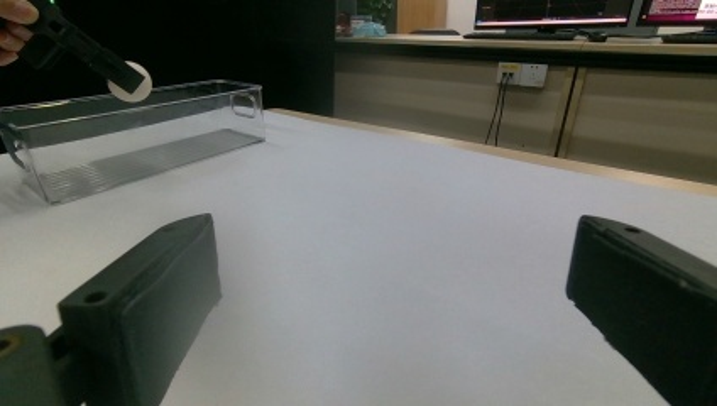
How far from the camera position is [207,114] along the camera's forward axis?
1.389 ft

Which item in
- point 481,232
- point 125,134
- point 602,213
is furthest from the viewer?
point 125,134

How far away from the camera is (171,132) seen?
1.297ft

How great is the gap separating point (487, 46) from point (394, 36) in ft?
1.860

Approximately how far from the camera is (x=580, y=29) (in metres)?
1.515

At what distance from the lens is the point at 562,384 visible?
0.168 meters

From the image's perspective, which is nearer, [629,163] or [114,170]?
[114,170]

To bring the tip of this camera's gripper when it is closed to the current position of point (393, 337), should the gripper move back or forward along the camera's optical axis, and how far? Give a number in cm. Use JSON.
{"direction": "forward", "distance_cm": 8.3}

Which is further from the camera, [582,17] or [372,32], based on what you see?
[372,32]

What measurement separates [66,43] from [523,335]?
1.372 feet

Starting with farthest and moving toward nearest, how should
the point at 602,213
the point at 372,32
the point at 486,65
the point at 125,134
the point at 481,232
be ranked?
the point at 372,32
the point at 486,65
the point at 125,134
the point at 602,213
the point at 481,232

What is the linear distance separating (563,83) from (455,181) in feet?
4.027

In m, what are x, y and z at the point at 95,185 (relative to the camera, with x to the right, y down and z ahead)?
(-0.253, -0.017, 0.352)

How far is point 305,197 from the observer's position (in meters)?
0.347

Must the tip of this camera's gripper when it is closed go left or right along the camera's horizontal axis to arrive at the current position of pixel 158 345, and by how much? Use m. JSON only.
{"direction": "left", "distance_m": 0.044}

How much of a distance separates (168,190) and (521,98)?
4.619ft

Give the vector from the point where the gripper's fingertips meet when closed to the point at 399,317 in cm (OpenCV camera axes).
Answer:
(1.5, 5.8, 9.5)

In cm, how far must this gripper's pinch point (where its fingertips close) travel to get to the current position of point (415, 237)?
17.3

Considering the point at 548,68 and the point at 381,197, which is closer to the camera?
the point at 381,197

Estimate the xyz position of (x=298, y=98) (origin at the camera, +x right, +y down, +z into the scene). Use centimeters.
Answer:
(-21.0, -36.6, 129.7)

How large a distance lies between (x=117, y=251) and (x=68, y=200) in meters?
0.122

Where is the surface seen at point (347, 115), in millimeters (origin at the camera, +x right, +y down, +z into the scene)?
(-56, -464, 1972)

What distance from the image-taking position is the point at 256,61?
1.133 meters

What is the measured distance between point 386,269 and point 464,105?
146.5cm

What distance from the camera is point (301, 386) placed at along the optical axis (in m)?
0.170

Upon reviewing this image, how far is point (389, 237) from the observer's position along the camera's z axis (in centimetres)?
28.1

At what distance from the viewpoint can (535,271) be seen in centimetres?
24.2
